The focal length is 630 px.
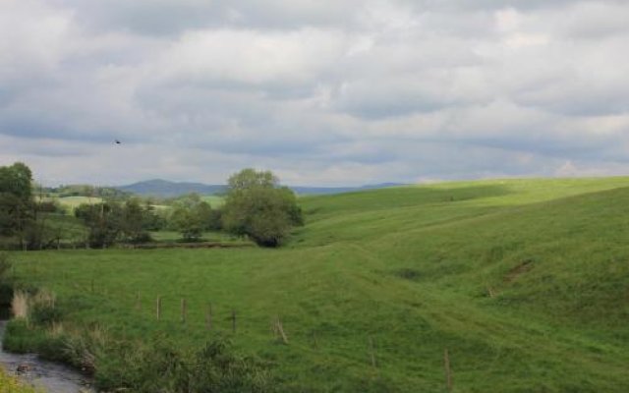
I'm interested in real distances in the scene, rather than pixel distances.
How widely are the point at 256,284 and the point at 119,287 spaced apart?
14.4 metres

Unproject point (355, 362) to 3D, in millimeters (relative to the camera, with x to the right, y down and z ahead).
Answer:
(2284, 9275, 35438)

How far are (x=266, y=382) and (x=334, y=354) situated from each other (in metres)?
7.56

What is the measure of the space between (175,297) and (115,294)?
250 inches

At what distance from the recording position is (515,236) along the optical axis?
204 ft

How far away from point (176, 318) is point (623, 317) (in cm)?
3165

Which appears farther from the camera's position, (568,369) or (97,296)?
(97,296)

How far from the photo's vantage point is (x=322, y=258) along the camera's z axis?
224 ft

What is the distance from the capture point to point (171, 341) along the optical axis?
1529 inches

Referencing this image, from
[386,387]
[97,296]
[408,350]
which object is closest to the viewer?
[386,387]

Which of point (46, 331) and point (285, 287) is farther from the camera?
point (285, 287)

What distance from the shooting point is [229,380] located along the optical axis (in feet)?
102

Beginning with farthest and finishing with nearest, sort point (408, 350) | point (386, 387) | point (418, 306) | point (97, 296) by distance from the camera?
point (97, 296) → point (418, 306) → point (408, 350) → point (386, 387)

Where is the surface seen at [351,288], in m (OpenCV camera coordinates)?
(3.11, 7.76, 53.47)

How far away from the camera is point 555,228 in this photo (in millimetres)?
61719

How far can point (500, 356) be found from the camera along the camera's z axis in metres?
36.3

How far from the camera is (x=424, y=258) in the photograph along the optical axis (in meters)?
64.8

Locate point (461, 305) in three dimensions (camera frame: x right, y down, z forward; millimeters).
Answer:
(11182, 8265, 48156)

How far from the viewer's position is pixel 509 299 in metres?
48.7

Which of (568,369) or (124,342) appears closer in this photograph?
(568,369)

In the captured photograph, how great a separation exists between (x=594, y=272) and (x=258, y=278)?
108 feet

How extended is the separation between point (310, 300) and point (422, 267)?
1496 cm

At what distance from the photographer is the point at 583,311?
43969mm
